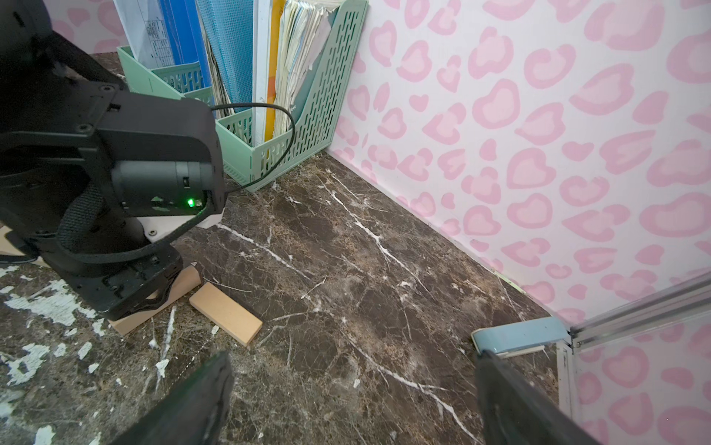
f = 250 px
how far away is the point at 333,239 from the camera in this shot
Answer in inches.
Approx. 17.6 inches
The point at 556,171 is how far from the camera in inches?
Approx. 16.5 inches
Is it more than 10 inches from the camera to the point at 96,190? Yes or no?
No
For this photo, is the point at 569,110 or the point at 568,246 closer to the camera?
The point at 569,110
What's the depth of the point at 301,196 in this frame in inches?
Approx. 19.2 inches
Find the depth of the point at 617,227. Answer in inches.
Approx. 16.2 inches
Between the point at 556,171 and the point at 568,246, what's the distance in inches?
Approx. 5.6 inches
